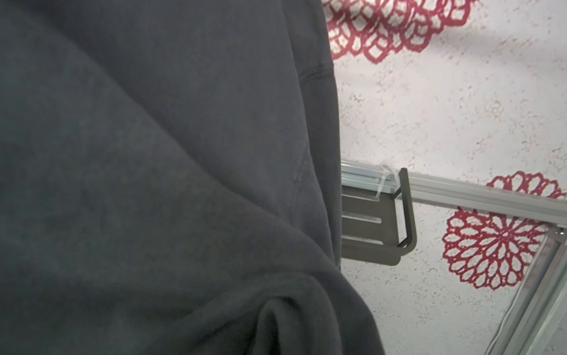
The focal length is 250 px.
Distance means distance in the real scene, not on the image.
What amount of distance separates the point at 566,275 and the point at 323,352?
557 millimetres

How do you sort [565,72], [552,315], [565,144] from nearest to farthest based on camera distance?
[565,72] < [565,144] < [552,315]

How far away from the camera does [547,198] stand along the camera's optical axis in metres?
0.377

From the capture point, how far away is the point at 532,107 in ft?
1.158

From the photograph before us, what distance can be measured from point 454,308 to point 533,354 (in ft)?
0.451

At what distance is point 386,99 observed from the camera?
360 mm

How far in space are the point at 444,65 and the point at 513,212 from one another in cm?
23.7

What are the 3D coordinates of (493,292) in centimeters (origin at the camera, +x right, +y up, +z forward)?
(39.6, -20.1, 43.9)

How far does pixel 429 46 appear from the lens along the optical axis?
1.098 feet

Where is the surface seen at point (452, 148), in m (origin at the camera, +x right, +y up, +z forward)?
(0.267, 0.042, 0.377)

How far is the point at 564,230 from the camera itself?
374mm

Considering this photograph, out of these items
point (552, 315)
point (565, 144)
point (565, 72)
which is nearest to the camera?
point (565, 72)

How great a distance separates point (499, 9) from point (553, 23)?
0.079m

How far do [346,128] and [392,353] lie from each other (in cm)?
44.7

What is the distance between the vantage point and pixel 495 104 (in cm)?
35.6

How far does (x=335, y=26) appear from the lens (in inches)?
13.29

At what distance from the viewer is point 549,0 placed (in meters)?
0.311

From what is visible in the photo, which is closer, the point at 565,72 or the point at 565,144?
the point at 565,72

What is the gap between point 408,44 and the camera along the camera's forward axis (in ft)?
1.102

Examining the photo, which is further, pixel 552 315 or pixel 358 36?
pixel 552 315

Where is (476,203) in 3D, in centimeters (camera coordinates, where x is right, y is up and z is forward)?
(30.8, -3.9, 37.7)

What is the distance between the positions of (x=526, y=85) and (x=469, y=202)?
6.88 inches
